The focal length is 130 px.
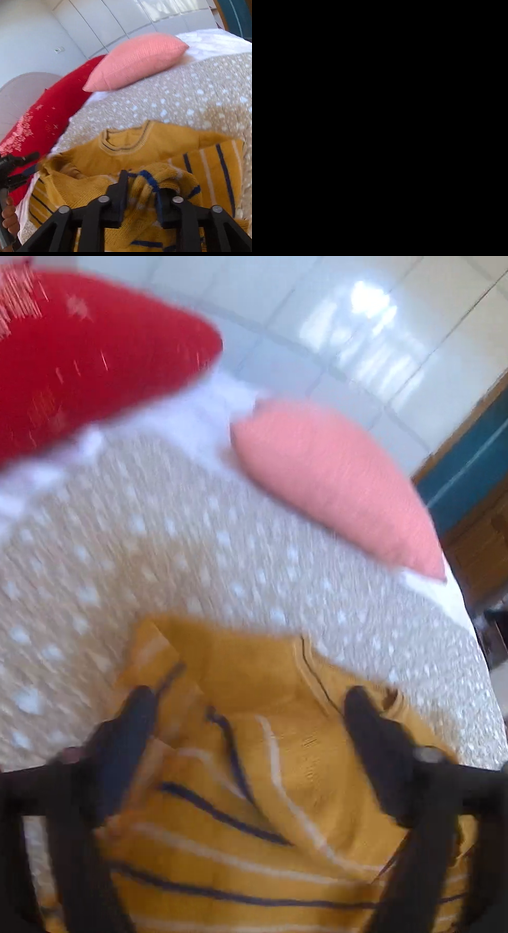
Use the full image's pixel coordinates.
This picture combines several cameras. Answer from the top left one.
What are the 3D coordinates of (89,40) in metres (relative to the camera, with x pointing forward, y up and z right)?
(2.024, 1.594, -0.700)

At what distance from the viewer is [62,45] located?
1880 mm

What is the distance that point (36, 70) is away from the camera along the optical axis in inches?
56.78

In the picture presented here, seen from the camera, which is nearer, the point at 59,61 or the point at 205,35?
the point at 205,35

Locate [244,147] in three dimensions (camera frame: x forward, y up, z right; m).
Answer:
(0.126, -0.026, 0.161)

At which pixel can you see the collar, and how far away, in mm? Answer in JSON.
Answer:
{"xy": [124, 140], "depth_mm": 265}

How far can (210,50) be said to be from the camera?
40.5cm

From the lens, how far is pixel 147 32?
1704 mm

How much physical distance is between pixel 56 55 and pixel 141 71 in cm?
204.9

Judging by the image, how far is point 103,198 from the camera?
0.075m

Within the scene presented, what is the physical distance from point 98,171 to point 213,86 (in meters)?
0.312

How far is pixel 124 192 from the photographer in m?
0.083

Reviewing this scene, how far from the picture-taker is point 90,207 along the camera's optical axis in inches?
2.56

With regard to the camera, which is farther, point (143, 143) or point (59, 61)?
point (59, 61)

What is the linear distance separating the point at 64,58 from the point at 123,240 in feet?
8.097

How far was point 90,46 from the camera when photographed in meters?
2.122

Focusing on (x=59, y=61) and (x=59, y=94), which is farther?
(x=59, y=61)

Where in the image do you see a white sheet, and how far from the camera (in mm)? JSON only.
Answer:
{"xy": [206, 42], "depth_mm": 505}

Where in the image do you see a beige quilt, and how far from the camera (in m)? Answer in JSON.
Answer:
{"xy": [238, 94], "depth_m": 0.189}

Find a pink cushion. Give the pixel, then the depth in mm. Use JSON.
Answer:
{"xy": [137, 58], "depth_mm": 431}

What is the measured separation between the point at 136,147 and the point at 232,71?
0.319m
